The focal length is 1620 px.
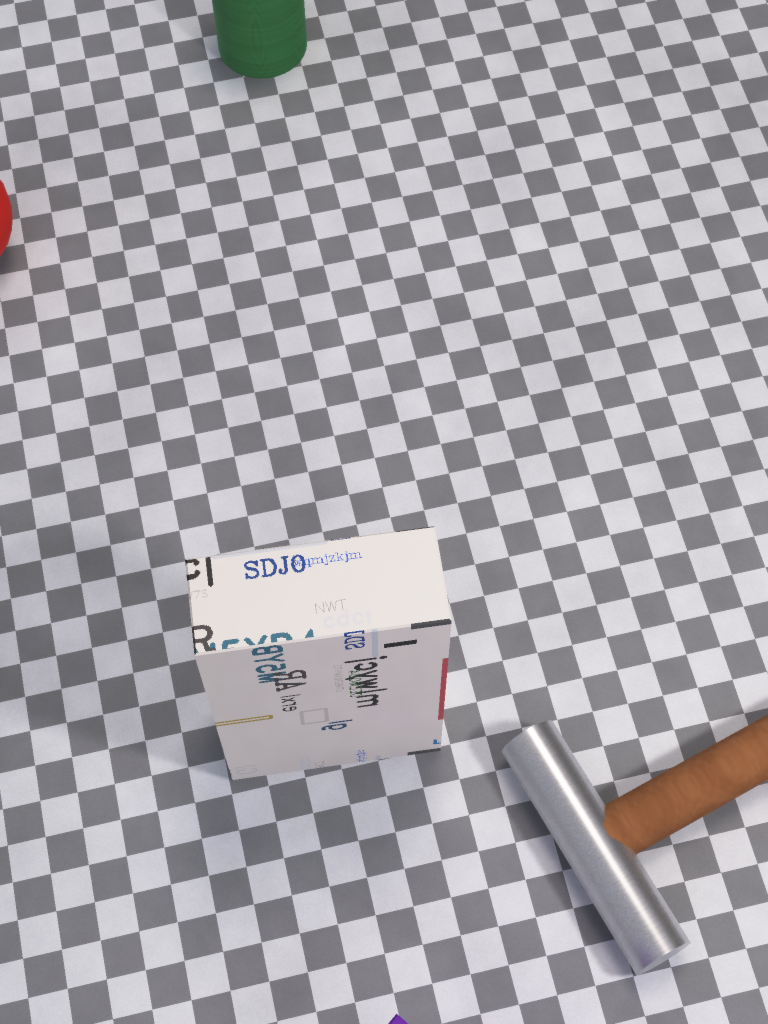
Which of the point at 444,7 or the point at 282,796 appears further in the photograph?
the point at 444,7

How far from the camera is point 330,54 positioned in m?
0.909

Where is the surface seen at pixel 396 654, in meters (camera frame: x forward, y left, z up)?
(0.613, -0.005, -0.054)

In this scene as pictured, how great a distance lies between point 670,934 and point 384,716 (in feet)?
0.486

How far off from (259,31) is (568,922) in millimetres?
489

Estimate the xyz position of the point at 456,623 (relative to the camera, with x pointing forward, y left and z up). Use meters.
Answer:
(0.757, -0.034, -0.052)

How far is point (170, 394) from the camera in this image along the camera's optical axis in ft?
2.665

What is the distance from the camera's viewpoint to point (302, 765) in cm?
71.9

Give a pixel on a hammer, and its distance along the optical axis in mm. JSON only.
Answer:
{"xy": [632, 825], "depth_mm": 689}

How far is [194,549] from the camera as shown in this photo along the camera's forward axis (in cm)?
77.5

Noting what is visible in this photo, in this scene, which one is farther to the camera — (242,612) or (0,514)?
(0,514)

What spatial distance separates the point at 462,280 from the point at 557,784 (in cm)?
28.1

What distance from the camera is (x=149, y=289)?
840 millimetres

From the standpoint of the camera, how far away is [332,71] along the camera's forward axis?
0.903 metres

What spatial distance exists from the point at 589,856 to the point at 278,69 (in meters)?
0.468

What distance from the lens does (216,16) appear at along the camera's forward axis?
2.878ft

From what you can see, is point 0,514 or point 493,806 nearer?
point 493,806

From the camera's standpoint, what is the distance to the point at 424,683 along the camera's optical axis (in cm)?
64.7
